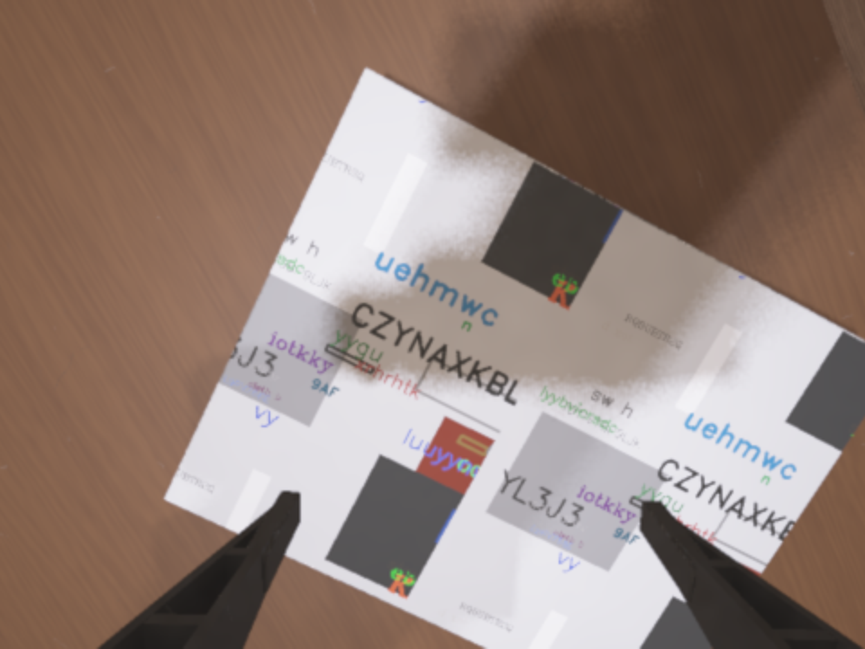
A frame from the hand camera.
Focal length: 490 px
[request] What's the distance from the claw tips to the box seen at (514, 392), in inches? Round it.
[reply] about 3 in
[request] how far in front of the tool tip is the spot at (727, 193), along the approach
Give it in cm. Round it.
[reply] about 12 cm
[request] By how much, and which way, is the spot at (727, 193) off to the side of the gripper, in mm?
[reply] right 122 mm
